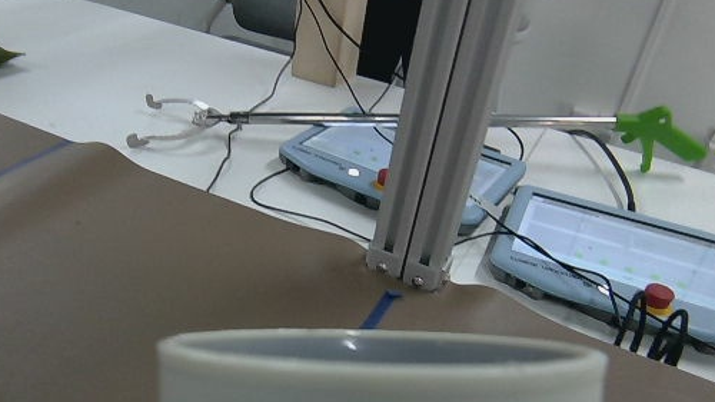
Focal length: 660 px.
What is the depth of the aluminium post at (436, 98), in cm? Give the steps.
True span ≈ 6.3 cm
Opposite edges: (405, 89), (491, 114)
Apparent span = √((491 − 405)² + (114 − 89)²) = 90 px
Distance from the camera = focal length × true span / apparent span = 660 × 6.3 / 90 = 46.2 cm
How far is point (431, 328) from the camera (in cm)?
51.9
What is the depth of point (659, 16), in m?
2.029
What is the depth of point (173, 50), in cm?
128.2
